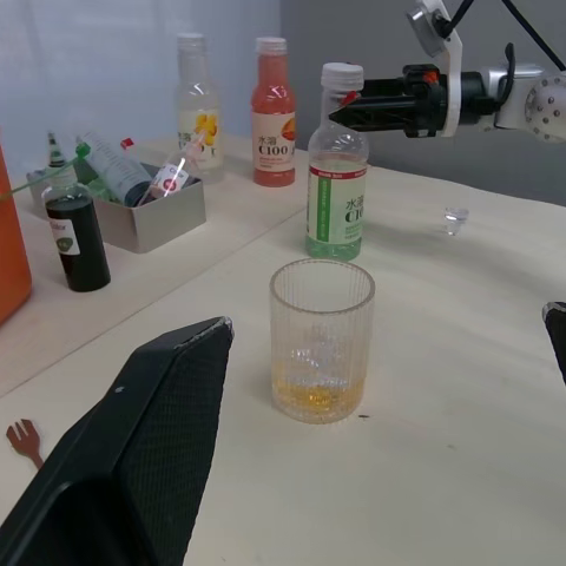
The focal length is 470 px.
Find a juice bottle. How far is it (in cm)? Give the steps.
Pixel: (271, 103)
Edges: (272, 38), (272, 186)
Apparent span = 186 - 38 = 148 px
True span ≈ 19.5 cm
Depth = focal length · true span / apparent span = 470 · 19.5 / 148 = 61.9 cm
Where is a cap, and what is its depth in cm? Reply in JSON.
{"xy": [340, 76], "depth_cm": 42.2}
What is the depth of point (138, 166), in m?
0.554
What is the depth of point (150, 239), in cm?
49.9
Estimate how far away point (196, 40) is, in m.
0.602
